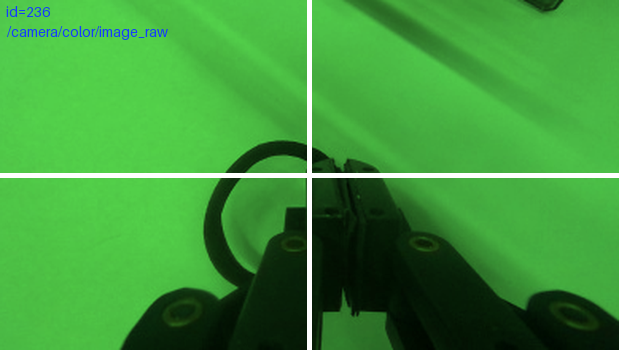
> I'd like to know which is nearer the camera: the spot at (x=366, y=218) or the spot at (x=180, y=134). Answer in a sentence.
Pretty sure it's the spot at (x=366, y=218).
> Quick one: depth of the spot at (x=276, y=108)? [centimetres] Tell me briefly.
14.5 centimetres.
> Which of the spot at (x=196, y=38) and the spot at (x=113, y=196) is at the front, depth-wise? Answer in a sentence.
The spot at (x=113, y=196) is nearer.
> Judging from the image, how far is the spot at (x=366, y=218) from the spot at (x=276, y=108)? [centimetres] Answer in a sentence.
That's roughly 8.2 centimetres.
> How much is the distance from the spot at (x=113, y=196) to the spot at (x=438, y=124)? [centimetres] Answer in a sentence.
I'd say 13.3 centimetres.
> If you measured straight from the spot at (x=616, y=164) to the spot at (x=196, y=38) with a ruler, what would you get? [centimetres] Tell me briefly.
Estimated: 18.1 centimetres.
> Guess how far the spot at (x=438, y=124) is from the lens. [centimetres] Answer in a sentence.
The spot at (x=438, y=124) sits about 14.0 centimetres away.
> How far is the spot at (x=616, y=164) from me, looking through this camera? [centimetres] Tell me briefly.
13.3 centimetres from the camera.
